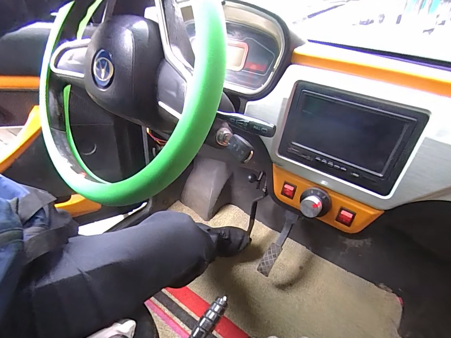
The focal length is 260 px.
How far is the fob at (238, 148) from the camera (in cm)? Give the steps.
Endpoints: (229, 139), (251, 158)
Real size ≈ 4.9 cm
Apparent size = √((251 − 229)² + (158 − 139)²) = 29 px
Depth = focal length × real size / apparent size = 260 × 4.9 / 29 = 43.9 cm
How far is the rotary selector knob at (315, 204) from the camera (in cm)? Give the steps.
Endpoints: (299, 202), (331, 202)
Real size ≈ 5.7 cm
Apparent size = 331 − 299 = 32 px
Depth = focal length × real size / apparent size = 260 × 5.7 / 32 = 46.3 cm
